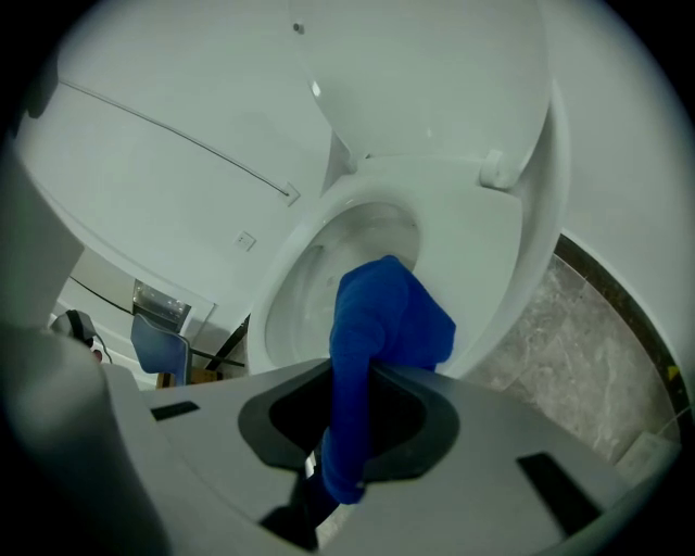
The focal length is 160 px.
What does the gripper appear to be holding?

A blue cloth

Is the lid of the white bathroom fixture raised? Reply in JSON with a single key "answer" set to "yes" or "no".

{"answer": "yes"}

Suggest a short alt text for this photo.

Robot gripper with blue cloth over an open toilet

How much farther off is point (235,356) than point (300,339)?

Approximately 0.800 meters.

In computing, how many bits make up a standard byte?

Eight bits

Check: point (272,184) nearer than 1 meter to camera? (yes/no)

Yes.

